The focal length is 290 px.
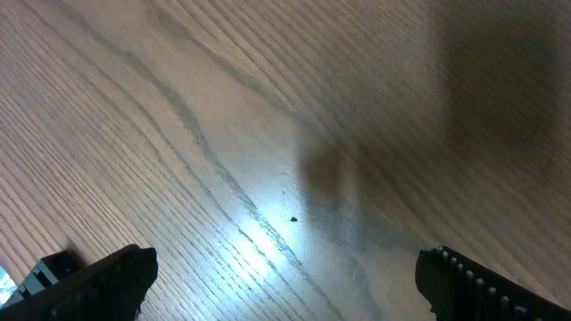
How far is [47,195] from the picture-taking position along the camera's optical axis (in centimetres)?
23.7

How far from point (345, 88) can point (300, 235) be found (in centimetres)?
10.2

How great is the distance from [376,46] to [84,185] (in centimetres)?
24.3

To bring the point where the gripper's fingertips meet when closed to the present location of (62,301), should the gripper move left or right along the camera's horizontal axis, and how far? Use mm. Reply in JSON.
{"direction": "left", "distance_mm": 48}

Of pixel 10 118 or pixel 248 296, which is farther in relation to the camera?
pixel 10 118

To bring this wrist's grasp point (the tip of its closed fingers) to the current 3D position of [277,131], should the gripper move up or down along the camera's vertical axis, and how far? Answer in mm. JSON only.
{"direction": "up", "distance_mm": 54}

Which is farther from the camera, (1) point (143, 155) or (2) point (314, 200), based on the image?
(1) point (143, 155)

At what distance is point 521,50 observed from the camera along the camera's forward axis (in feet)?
0.55

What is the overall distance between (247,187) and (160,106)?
91mm

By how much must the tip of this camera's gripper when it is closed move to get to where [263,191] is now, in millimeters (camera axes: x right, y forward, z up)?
(-16, 104, 13)

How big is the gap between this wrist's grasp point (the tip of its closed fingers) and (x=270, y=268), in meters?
0.11

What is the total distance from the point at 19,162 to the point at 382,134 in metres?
0.29

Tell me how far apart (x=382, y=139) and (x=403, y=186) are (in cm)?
3.3

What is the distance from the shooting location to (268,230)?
199 millimetres

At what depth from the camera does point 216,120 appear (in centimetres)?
20.7

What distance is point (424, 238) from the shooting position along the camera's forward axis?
0.586ft

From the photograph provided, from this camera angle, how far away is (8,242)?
0.804ft

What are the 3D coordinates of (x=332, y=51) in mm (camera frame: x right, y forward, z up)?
(29, 191, 73)

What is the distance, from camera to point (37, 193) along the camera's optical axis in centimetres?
24.0

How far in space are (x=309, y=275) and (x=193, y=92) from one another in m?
0.15

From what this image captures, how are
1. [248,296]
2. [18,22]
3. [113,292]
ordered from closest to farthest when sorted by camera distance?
1. [113,292]
2. [248,296]
3. [18,22]

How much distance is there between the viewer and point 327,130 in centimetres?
19.1

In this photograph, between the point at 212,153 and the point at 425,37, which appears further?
the point at 212,153

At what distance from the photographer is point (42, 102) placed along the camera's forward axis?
9.41 inches

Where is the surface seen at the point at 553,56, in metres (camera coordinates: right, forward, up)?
(0.153, 0.165, 0.060)

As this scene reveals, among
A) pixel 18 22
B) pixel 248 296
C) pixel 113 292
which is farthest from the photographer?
pixel 18 22

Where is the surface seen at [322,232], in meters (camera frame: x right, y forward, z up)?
(0.023, 0.191, -0.047)
